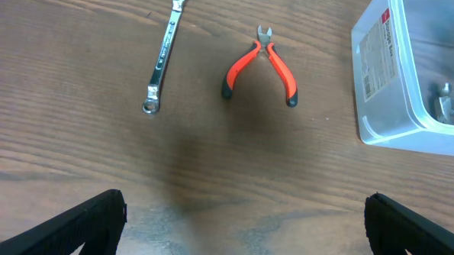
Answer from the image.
Is my end effector aligned on the wrench at (x=151, y=102) inside 2 in? True or false? False
Closer to the jaws, the white label or is it the container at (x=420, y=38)? white label
how far ahead along the gripper direction is the pliers
Answer in inches. Number only. 9.6
In which direction and by how much should the end effector translate sideways to align with the pliers? Answer in inches. Number only. Count right as positive. 0.9
How far does the arm still need to advance before the fingertips are even with the wrench at (x=151, y=102)? Answer in inches. Number only. 6.5
